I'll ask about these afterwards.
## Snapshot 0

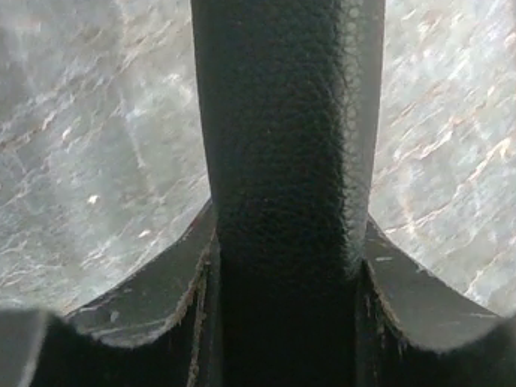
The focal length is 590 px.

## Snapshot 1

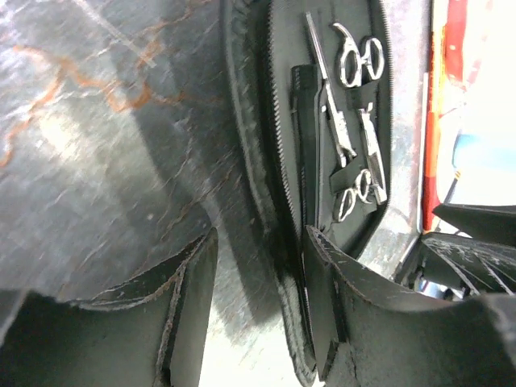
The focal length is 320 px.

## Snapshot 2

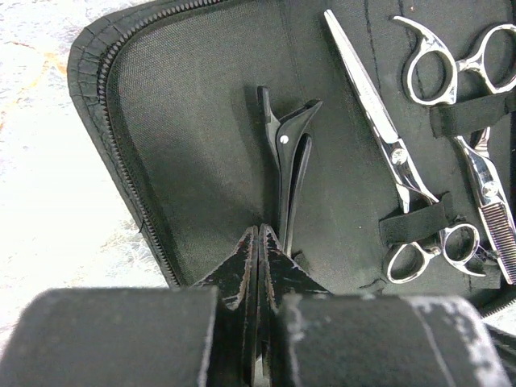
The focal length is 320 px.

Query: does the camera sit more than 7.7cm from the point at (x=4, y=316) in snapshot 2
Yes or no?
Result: yes
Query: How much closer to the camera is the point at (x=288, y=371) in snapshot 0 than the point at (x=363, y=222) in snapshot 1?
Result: 17.9cm
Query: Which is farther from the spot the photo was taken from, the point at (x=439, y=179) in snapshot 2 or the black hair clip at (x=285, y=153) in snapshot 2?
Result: the point at (x=439, y=179) in snapshot 2
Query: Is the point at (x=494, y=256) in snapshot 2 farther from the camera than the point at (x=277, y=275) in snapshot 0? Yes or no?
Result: yes
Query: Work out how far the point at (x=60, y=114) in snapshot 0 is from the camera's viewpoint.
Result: about 21.6cm
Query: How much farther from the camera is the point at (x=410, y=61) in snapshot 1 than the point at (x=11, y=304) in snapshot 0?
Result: 10.4cm
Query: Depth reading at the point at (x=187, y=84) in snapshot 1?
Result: about 12.8cm
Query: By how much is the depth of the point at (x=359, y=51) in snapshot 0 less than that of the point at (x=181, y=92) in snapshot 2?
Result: 4.4cm
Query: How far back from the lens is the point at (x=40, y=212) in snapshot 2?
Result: about 12.5cm
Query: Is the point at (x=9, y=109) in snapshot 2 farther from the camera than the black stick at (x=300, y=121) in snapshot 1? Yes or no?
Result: no
